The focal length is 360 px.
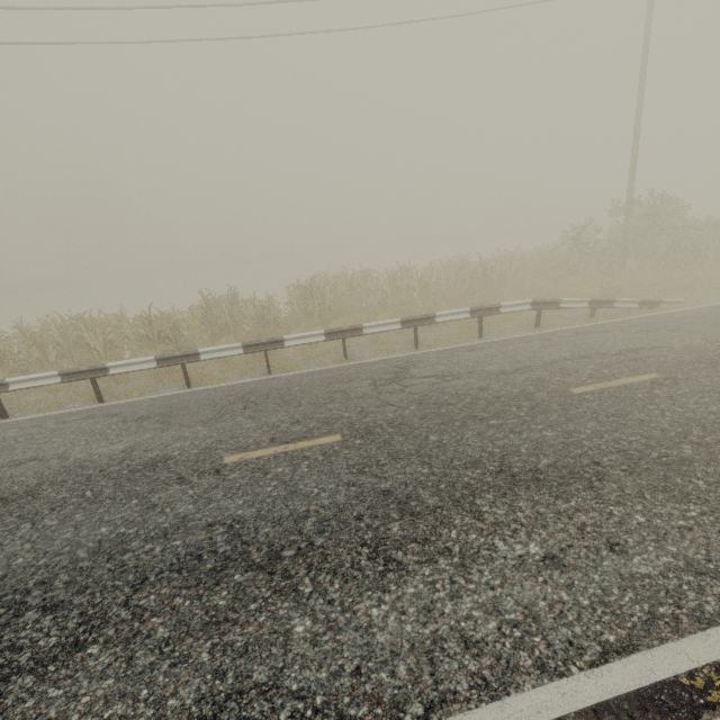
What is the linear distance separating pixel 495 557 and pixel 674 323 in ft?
31.2

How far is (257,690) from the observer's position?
2.63 metres

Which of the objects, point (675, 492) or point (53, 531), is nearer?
point (675, 492)

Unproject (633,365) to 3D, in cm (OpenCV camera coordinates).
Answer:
(537, 10, 706)

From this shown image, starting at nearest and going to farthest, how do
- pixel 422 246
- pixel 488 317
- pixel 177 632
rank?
1. pixel 177 632
2. pixel 488 317
3. pixel 422 246

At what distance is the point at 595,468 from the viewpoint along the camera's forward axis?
4414mm

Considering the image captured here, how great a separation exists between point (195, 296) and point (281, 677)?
110 ft

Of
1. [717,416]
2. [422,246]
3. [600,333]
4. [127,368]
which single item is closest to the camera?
[717,416]

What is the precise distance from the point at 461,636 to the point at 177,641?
7.64 ft

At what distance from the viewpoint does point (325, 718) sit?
245cm

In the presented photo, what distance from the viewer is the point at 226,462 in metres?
5.27

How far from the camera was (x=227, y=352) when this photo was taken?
28.8ft

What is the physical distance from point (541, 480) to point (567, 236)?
57.7 ft

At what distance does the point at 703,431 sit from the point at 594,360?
2780 millimetres

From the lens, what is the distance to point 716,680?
8.13 ft

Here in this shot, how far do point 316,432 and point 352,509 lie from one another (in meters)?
1.86

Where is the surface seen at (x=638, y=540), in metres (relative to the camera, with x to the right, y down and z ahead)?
(2.68, 1.73, 3.46)

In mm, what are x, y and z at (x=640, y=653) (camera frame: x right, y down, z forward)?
(2054, 2145, 2635)

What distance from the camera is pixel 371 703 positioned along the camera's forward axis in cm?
250

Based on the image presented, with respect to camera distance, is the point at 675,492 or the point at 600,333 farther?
the point at 600,333

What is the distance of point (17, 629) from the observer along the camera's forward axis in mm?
3207

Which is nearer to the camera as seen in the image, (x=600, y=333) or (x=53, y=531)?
(x=53, y=531)
